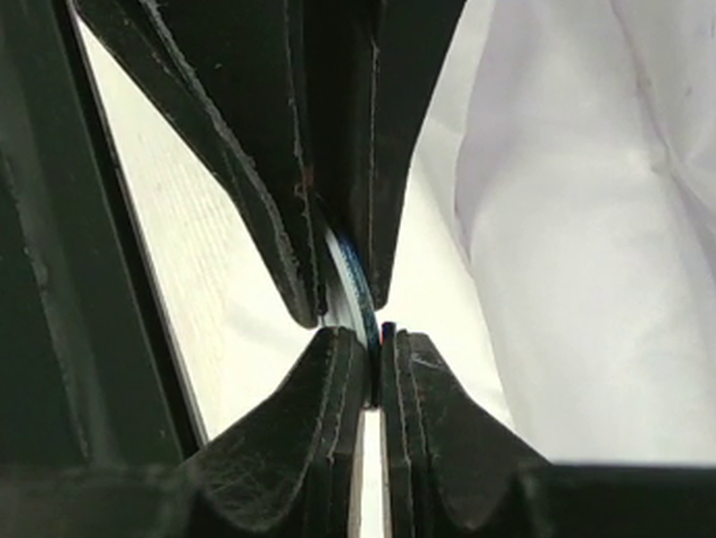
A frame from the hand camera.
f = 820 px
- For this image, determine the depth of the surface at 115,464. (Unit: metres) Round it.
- 0.43 metres.
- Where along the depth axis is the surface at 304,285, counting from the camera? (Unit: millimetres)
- 145 millimetres.
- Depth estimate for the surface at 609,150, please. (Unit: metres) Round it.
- 0.28 metres.
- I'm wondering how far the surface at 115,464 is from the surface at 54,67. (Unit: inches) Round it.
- 8 inches.
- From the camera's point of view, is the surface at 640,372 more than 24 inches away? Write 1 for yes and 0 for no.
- 0
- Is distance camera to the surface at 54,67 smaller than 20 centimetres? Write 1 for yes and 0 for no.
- 0
